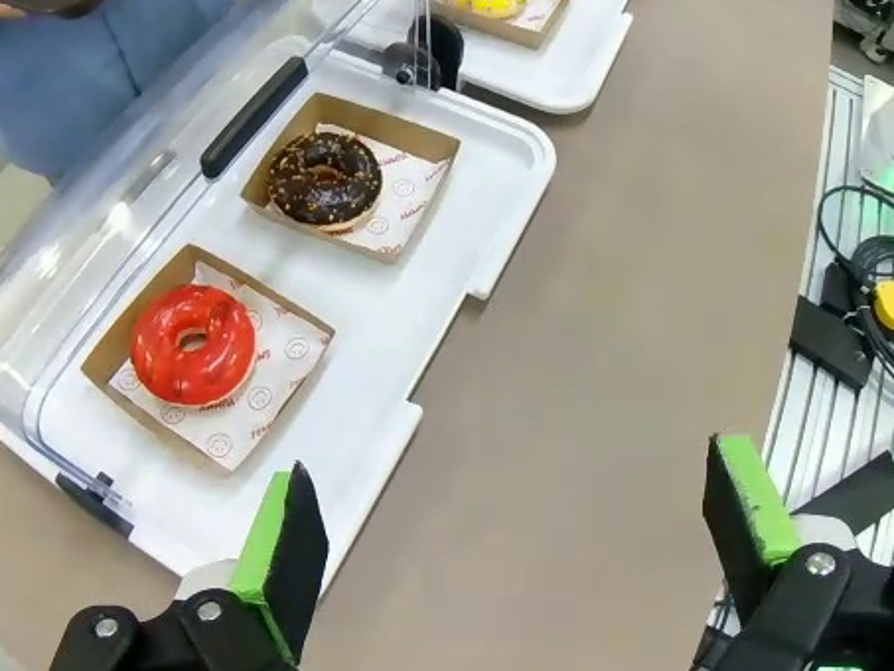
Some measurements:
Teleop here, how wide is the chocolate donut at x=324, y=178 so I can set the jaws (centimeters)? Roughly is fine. 9 centimeters
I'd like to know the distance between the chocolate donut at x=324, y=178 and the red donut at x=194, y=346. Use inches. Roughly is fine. 7 inches
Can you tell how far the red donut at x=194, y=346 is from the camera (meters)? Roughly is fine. 0.50 meters
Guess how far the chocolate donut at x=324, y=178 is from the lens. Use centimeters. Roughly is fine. 57 centimeters
